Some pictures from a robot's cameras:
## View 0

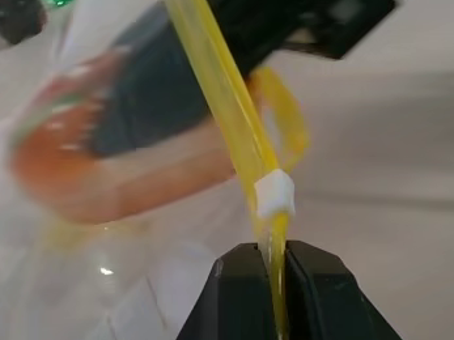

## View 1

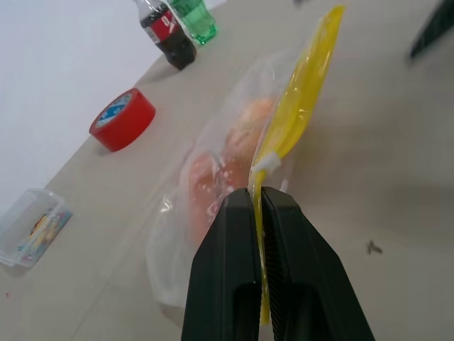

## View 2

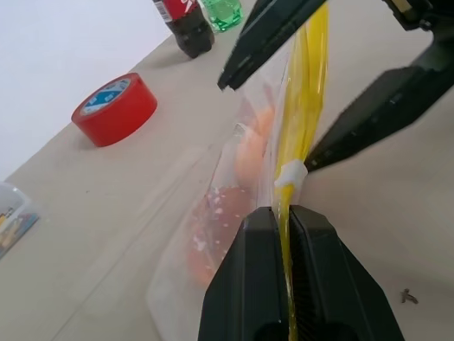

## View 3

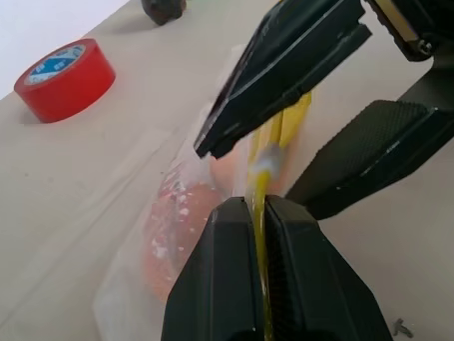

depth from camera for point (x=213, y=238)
Approximately 2.9 inches.
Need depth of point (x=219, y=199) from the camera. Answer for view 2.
I'd say 9.2 inches.
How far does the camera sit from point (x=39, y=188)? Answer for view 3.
Point (x=39, y=188) sits about 13.3 inches away.
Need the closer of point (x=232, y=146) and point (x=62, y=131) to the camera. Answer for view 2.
That would be point (x=232, y=146).
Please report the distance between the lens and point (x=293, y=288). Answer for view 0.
I'd say 3.1 inches.
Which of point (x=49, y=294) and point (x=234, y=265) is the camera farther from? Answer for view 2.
Point (x=49, y=294) lies farther out.
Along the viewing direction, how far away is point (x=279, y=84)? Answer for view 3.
3.6 inches.
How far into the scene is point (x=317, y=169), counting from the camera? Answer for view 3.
Point (x=317, y=169) sits about 4.7 inches away.
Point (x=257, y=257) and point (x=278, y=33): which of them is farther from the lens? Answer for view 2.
Point (x=278, y=33) sits farther back.
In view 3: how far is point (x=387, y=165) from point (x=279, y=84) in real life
approx 1.5 inches
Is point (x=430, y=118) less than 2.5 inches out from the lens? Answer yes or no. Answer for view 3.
no
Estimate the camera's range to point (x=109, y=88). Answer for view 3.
Approximately 17.6 inches.
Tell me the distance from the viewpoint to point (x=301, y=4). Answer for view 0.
Looks like 6.5 inches.
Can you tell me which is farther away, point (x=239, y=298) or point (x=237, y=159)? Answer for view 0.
Point (x=237, y=159) lies farther out.
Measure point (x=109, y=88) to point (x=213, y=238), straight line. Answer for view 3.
About 16.2 inches.
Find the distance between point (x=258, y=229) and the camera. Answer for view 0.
Somewhere near 3.6 inches.
